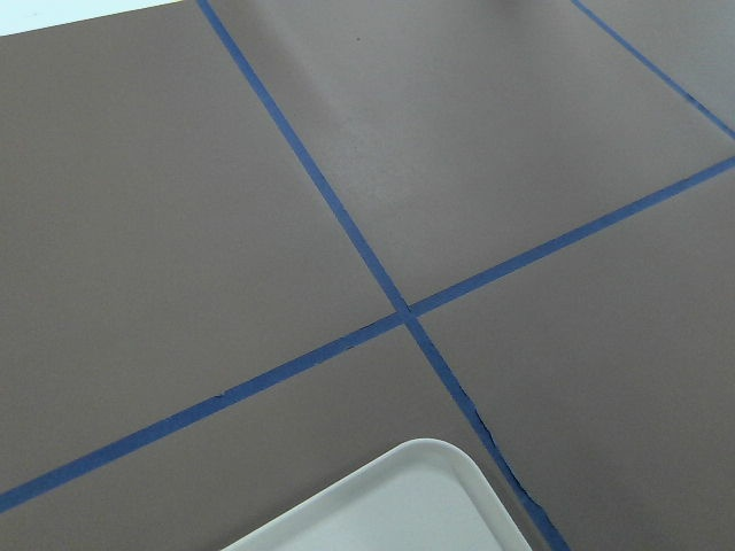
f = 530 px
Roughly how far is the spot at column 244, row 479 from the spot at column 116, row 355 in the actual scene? about 0.112 m
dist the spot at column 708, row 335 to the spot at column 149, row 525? about 0.394 m
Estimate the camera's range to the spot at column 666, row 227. about 0.445 m
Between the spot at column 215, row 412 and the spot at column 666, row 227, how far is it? about 0.383 m
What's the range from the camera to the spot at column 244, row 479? about 0.303 m
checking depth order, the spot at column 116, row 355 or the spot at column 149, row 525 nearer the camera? the spot at column 149, row 525
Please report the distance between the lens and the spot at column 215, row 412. about 0.320 m
